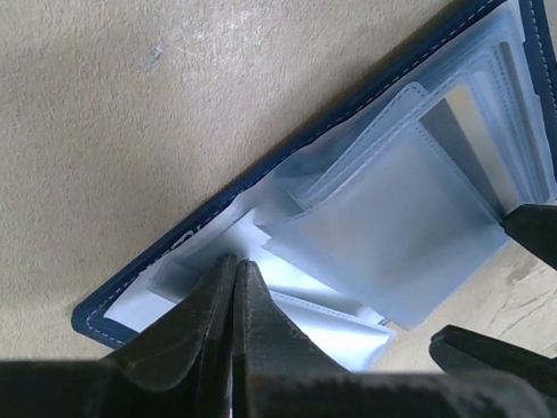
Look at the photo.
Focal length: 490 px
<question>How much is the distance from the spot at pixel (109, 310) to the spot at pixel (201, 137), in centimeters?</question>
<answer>They're about 6.2 cm apart.</answer>
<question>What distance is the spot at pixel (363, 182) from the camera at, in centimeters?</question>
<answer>14.2 cm, roughly.</answer>
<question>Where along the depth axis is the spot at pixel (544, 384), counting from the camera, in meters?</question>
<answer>Estimated at 0.117 m.</answer>
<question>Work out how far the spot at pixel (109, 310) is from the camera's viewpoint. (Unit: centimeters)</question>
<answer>The spot at pixel (109, 310) sits about 14.6 cm away.</answer>
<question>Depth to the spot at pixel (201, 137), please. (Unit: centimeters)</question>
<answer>Approximately 12.3 cm.</answer>
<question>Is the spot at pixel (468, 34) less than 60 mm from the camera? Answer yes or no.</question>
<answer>No.</answer>
